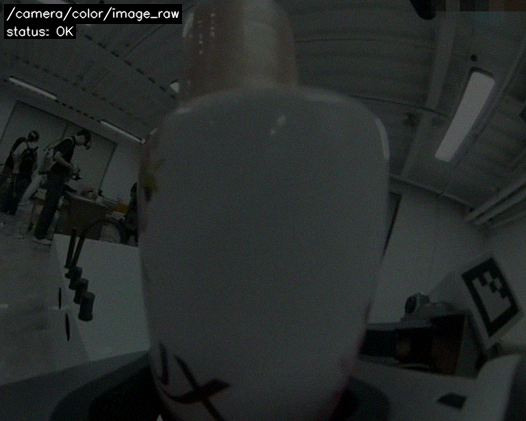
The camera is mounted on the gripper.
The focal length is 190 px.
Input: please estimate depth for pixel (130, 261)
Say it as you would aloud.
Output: one hundred thirty centimetres
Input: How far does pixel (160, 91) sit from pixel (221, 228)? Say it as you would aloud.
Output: four hundred thirteen centimetres
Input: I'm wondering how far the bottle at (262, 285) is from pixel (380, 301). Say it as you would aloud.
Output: three hundred fifty-nine centimetres
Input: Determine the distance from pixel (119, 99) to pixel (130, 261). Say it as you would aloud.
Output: four hundred thirty-one centimetres
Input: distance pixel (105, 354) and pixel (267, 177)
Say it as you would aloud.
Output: sixty centimetres
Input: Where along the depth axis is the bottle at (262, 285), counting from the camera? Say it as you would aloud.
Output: five centimetres
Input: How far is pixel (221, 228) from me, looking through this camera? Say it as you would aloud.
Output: five centimetres
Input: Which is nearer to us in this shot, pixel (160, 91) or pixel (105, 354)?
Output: pixel (105, 354)
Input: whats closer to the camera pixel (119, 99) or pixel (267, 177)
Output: pixel (267, 177)
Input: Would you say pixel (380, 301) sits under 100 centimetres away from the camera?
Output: no
